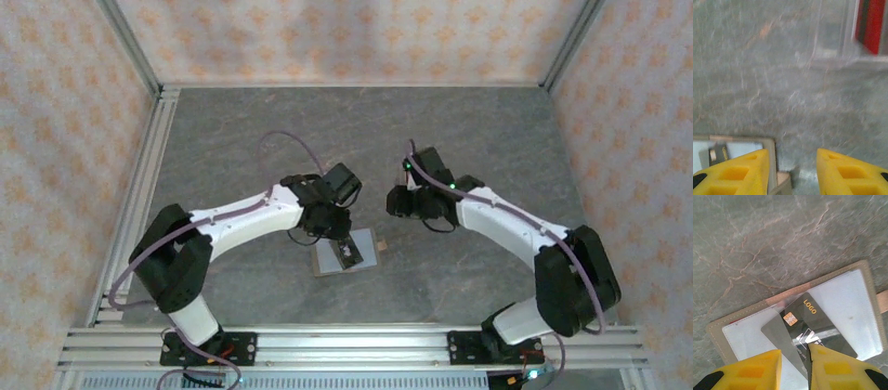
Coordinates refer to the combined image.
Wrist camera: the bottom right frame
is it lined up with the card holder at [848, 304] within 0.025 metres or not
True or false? false
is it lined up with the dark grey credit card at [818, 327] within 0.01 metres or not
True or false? false
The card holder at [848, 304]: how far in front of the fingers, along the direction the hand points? 0.069 metres
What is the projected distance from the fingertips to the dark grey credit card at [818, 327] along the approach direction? 0.054 metres
